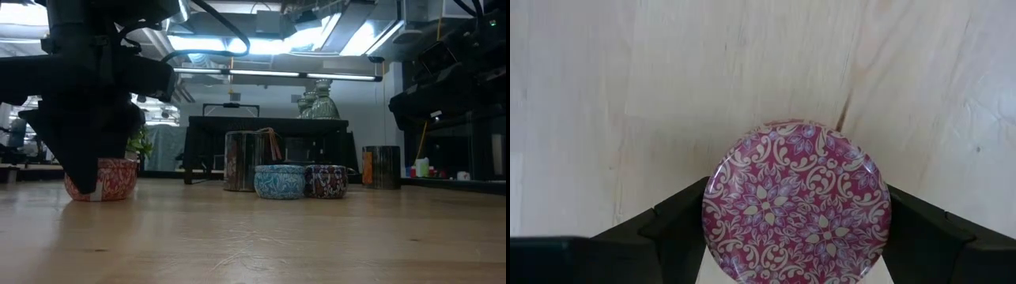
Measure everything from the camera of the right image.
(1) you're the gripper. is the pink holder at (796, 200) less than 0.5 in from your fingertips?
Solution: No.
